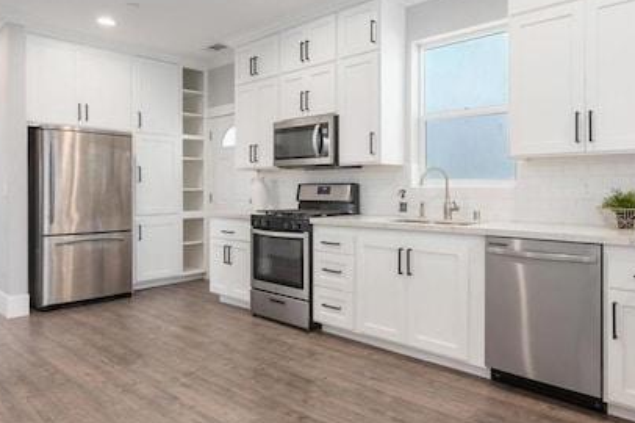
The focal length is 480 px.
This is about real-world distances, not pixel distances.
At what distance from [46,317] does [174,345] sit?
5.67 ft

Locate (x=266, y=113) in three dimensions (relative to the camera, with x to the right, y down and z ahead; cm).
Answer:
(-49, -98, 477)

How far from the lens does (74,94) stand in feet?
16.9

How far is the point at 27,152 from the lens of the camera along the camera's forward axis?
4.83 m

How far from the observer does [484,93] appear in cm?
352

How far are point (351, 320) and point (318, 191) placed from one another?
139 centimetres

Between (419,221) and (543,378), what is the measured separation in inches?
52.3

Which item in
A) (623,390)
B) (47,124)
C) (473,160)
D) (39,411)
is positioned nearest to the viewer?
(623,390)

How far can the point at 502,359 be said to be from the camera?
2.75m

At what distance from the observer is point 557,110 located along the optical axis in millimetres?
2713

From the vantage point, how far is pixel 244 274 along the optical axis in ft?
15.7

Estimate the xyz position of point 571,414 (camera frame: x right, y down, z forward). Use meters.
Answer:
(1.32, 1.04, 2.44)

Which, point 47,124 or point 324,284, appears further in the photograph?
point 47,124

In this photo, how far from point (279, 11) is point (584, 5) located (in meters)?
2.67

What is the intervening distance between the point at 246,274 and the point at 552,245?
3020 mm

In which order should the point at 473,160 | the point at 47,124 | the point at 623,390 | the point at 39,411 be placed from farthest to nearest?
the point at 47,124
the point at 473,160
the point at 39,411
the point at 623,390

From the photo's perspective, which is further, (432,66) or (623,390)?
(432,66)

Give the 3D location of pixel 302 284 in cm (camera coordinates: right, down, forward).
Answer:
(-11, 59, 403)

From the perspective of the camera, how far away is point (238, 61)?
5110 millimetres

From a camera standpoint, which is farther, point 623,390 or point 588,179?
point 588,179

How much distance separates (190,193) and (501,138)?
14.2 feet

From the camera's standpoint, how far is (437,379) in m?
2.96

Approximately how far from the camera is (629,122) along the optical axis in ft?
8.03
